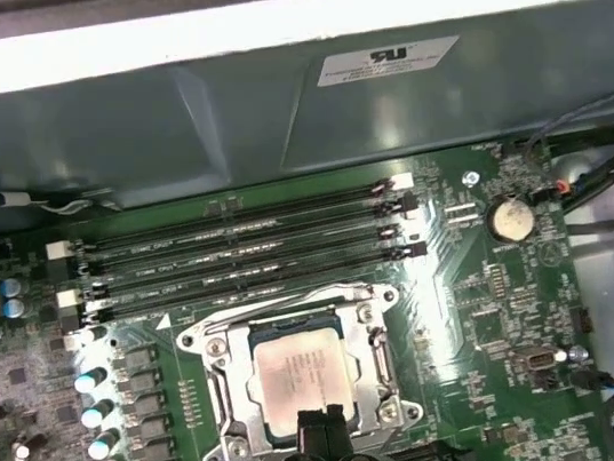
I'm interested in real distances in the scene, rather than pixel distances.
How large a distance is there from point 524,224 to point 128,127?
0.182m

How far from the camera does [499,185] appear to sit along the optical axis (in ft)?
0.736

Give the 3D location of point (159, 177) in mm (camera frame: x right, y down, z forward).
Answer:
(-57, -20, 174)

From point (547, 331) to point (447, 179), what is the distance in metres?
0.089

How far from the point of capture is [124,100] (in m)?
0.099

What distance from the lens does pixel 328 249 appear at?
8.25 inches

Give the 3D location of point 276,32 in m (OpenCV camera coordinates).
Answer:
(-0.004, -0.027, 0.063)

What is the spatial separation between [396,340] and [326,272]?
4.6 centimetres

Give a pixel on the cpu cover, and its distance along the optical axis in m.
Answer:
[369, 343], 0.204 m

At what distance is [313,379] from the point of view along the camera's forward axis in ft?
0.649

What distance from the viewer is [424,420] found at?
0.210 meters

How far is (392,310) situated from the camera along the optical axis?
213 millimetres

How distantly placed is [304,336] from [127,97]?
0.132 meters

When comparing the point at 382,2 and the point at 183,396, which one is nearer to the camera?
the point at 382,2

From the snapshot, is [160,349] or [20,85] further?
[160,349]

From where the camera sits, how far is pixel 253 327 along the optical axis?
0.662ft

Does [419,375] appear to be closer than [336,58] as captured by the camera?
No

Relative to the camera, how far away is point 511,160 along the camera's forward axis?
0.742 ft
